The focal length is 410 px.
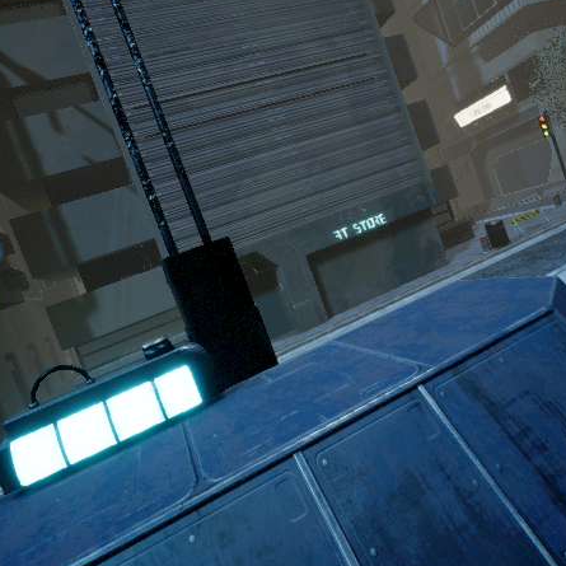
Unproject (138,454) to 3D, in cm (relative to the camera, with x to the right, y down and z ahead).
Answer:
(-81, 95, 228)

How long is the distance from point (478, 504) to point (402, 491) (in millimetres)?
302

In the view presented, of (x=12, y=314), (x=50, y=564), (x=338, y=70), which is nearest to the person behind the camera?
(x=50, y=564)

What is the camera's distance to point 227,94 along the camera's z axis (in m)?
11.9

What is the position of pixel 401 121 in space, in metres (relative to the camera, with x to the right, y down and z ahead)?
(4.04, -5.55, 13.85)

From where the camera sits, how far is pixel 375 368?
2263mm

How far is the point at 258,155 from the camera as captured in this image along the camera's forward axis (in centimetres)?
1222

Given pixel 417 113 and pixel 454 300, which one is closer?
pixel 454 300

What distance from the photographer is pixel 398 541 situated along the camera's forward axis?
158cm

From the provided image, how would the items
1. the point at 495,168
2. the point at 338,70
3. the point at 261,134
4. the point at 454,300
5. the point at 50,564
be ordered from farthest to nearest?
the point at 495,168 → the point at 338,70 → the point at 261,134 → the point at 454,300 → the point at 50,564

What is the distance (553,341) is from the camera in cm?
212

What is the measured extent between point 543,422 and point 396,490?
2.52 feet

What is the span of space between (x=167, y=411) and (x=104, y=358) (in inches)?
503

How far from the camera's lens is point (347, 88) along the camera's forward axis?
521 inches

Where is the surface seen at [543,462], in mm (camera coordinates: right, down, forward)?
(1105, 758, 1776)

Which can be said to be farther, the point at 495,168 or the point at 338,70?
the point at 495,168

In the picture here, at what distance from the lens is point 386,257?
13814 mm

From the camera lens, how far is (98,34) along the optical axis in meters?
10.8

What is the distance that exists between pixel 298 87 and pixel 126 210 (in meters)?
7.01

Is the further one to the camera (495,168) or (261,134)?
(495,168)

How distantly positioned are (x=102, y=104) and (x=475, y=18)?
30562 millimetres

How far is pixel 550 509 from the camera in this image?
1674mm

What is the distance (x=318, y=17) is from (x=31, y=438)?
571 inches
